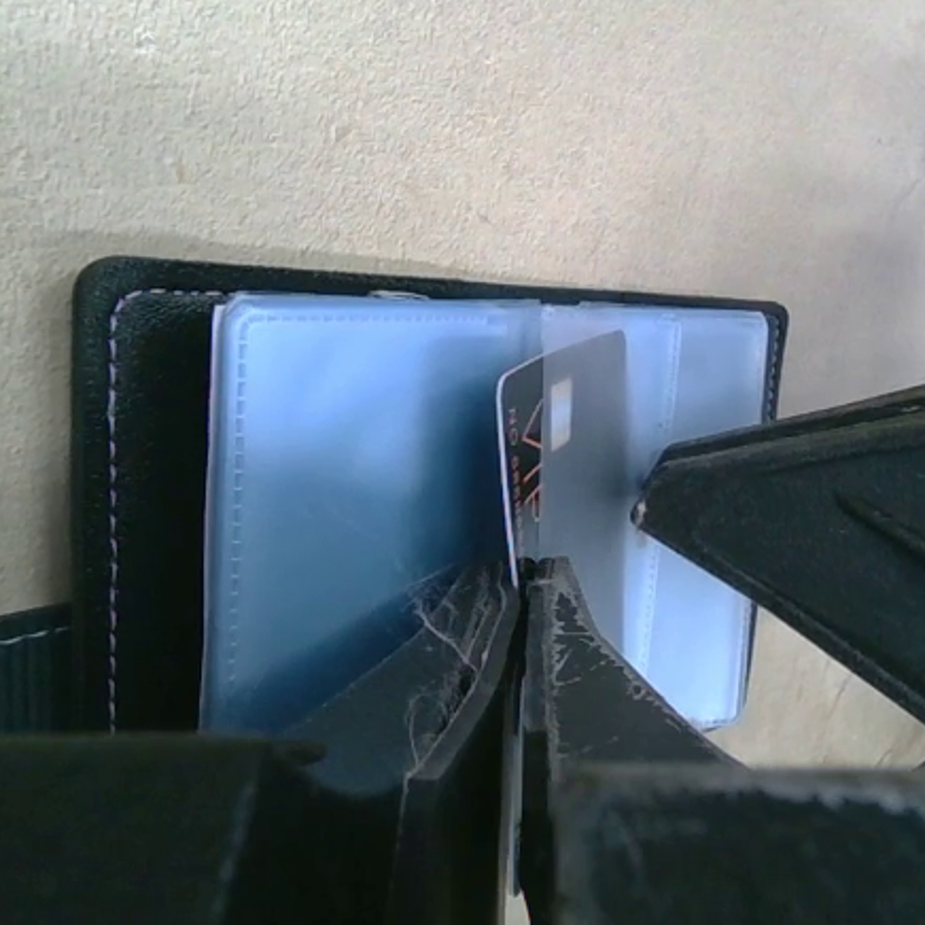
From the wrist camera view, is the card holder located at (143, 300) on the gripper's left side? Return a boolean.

True

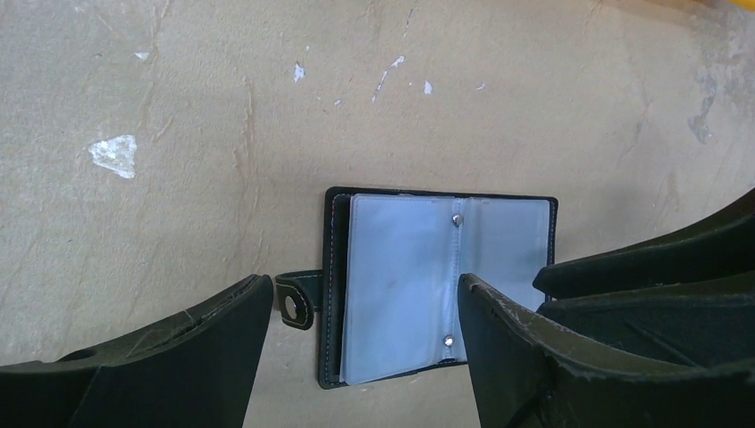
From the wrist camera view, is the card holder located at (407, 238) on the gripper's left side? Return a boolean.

False

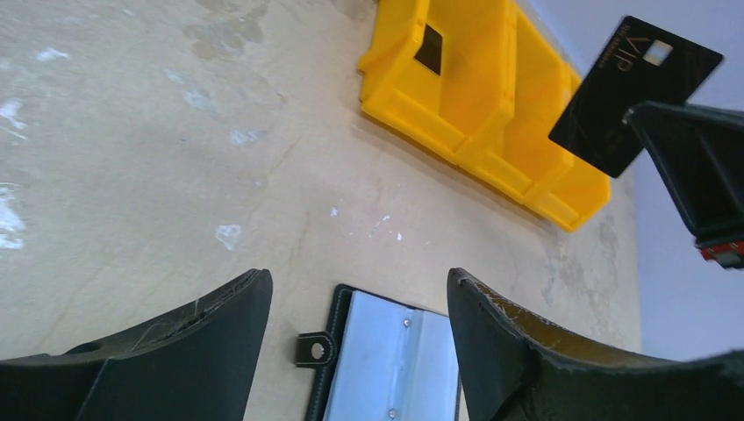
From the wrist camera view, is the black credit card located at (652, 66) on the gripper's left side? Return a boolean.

False

